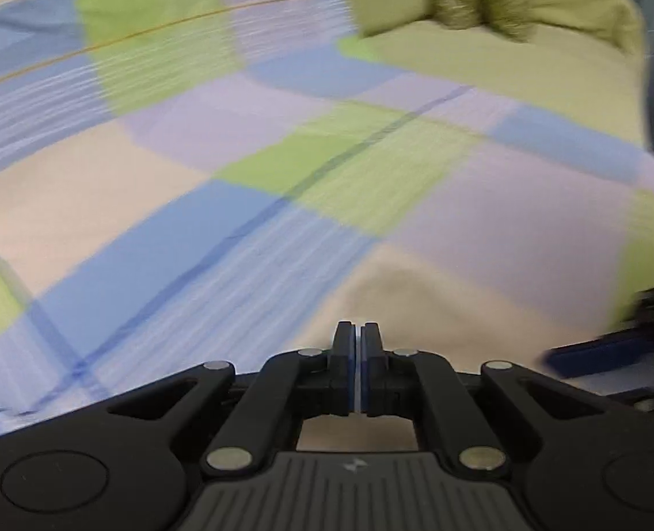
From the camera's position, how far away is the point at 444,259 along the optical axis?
24.9cm

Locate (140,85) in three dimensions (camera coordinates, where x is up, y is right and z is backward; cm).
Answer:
(17.5, -19.0, -37.4)

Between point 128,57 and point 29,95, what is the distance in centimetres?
11.2

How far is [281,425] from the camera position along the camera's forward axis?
3.03 inches

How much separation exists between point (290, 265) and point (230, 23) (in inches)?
13.75

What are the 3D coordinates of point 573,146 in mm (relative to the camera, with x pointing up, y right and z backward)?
(111, 236, -353)

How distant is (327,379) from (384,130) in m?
0.298

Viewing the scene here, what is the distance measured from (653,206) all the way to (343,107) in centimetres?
30.5

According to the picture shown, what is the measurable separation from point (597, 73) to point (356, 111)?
0.672 m

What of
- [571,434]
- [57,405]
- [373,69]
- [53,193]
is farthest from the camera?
[373,69]

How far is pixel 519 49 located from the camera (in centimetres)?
75.6

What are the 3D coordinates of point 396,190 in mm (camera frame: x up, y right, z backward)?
(53, 49, -297)

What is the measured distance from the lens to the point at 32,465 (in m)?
0.053

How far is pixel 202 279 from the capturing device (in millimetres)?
238

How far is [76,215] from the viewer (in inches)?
11.20

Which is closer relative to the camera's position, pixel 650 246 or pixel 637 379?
pixel 637 379

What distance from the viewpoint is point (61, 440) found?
61mm

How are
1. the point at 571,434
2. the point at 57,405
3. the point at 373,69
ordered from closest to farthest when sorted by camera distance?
the point at 571,434 < the point at 57,405 < the point at 373,69

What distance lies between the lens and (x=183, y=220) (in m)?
0.279

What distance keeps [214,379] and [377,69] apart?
0.491m

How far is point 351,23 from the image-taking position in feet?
1.842

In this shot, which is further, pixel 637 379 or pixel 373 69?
pixel 373 69

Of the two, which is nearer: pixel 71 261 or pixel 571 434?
pixel 571 434
